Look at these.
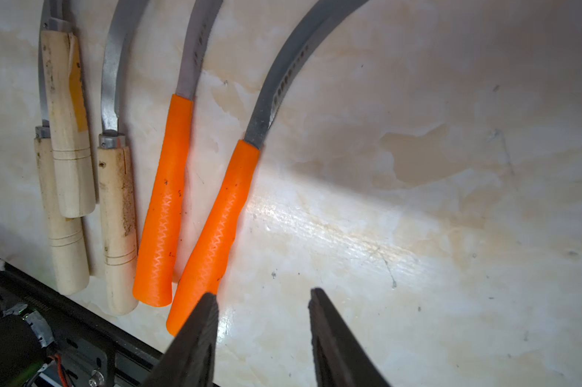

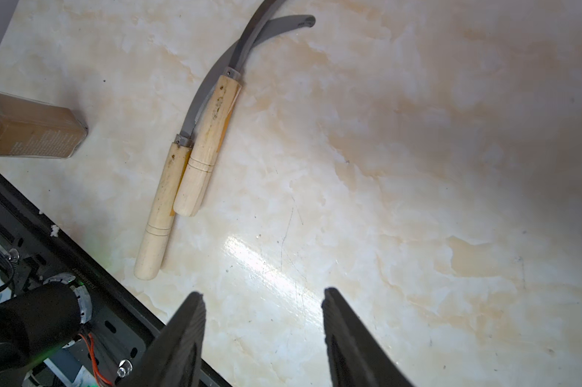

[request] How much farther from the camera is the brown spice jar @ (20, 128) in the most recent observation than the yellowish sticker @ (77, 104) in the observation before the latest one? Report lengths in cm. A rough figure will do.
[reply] 3 cm
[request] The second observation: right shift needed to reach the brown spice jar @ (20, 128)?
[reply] Nope
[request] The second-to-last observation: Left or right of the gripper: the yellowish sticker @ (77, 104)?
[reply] Left
